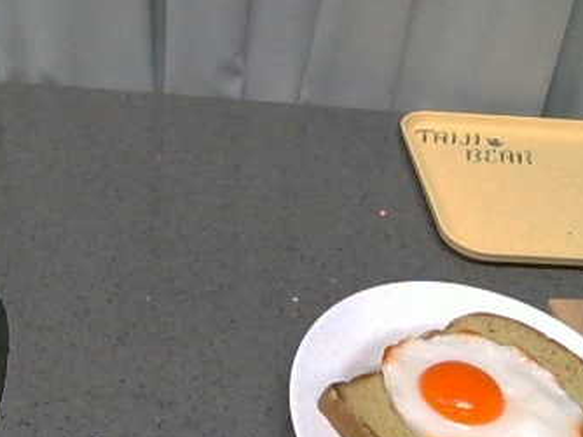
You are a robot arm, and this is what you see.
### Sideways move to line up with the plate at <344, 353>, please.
Looks like 5.9 centimeters to the right.

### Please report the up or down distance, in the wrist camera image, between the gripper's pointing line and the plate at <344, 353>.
Looks like 22.7 centimeters down.

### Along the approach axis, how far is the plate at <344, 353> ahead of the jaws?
About 23.3 centimeters.

